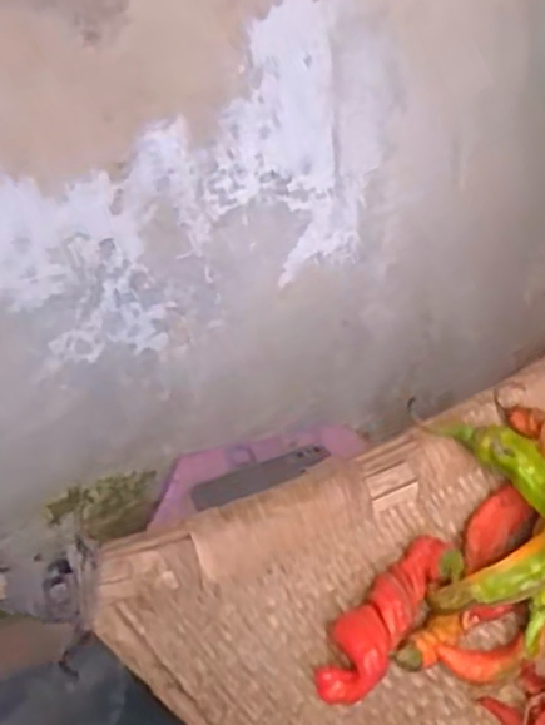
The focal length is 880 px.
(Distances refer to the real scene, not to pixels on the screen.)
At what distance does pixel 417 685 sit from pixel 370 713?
0.107 feet

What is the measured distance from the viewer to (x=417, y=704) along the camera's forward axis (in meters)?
0.495

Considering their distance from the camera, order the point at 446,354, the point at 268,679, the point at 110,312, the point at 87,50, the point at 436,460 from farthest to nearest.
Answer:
the point at 446,354, the point at 110,312, the point at 87,50, the point at 436,460, the point at 268,679

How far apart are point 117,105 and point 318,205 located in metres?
0.256

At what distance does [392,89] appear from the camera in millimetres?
917

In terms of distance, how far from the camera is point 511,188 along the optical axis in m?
1.074

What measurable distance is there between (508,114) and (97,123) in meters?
0.485

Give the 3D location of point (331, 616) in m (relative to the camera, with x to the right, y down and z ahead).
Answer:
(0.036, 0.151, 0.525)

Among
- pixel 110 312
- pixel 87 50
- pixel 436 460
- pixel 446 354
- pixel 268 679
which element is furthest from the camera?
pixel 446 354

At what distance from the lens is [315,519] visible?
20.87 inches

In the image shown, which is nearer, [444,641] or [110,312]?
[444,641]

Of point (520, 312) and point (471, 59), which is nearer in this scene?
point (471, 59)

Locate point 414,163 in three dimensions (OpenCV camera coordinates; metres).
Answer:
(0.160, -0.224, 0.979)

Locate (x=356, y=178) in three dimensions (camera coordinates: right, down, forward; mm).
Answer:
(92, -201, 952)

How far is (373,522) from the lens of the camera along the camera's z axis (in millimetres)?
546

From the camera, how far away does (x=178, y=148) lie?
0.817 meters

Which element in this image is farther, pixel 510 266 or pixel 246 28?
pixel 510 266

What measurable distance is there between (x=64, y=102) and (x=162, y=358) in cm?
27.8

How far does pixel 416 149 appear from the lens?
967 mm

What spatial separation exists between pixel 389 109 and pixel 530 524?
53.4 centimetres

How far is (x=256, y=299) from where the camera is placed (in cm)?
94.8

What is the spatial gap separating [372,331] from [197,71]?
15.83 inches

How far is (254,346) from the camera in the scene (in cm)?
97.7
